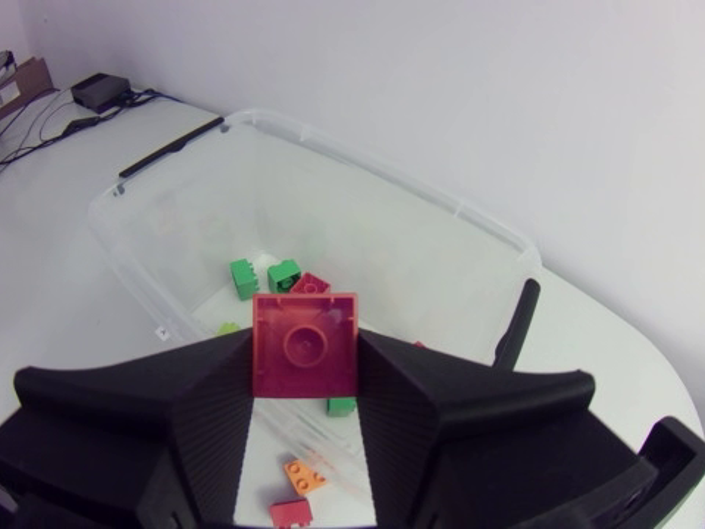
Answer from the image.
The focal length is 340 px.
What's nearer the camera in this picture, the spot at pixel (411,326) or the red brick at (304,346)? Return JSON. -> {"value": "red brick at (304,346)"}
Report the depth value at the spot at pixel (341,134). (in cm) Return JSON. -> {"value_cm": 51.1}
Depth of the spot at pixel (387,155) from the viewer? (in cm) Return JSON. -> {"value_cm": 49.4}
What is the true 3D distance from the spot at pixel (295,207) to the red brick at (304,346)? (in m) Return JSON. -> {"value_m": 0.241}
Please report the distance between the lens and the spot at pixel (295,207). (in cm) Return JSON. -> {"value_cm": 31.9}
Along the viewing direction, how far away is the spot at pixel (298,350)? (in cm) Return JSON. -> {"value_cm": 9.4}
